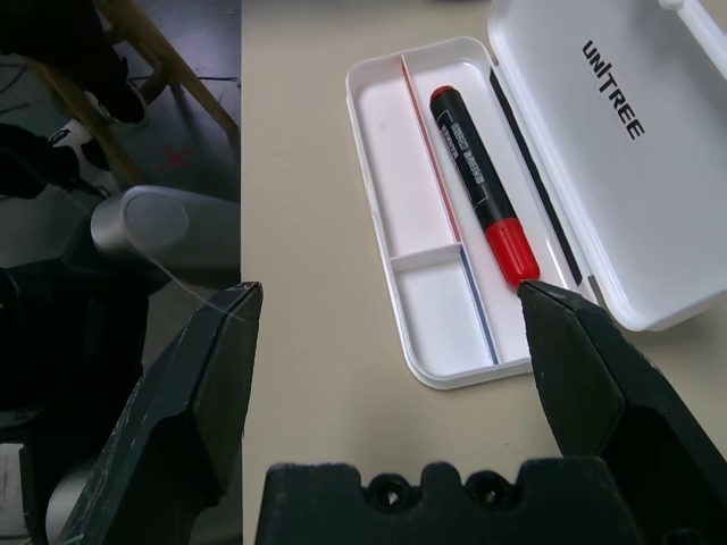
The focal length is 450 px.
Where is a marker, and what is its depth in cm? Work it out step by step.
Pixel: (495, 215)
Edges: (468, 192), (498, 178)
Size in pixels = √((498 - 468)² + (192 - 178)²) = 33 px
Physical size ≈ 1.6 cm
Distance from the camera = focal length · physical size / size in pixels = 450 · 1.6 / 33 = 21.8 cm
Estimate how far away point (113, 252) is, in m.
0.394
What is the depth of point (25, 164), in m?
1.040
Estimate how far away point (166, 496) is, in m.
0.073
